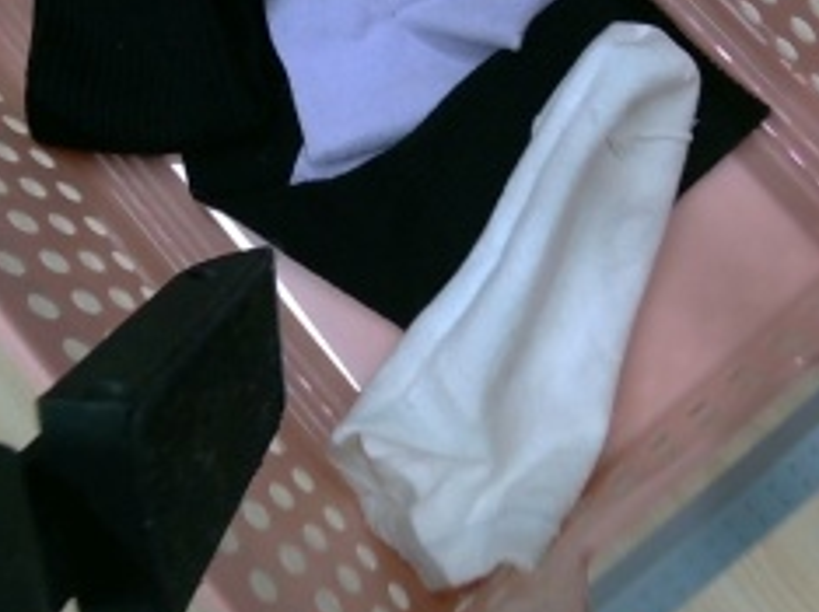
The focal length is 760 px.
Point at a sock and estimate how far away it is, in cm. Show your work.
Location: (467, 442)
Edge pixels: (401, 551), (695, 95)
Size in the image = sqrt((695 - 401)**2 + (551 - 95)**2) = 543 px
Physical size ~ 16.3 cm
Distance = focal length * physical size / size in the image = 760 * 16.3 / 543 = 22.8 cm
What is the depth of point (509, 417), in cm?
22.1
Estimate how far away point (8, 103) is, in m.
0.252
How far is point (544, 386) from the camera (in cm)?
22.4
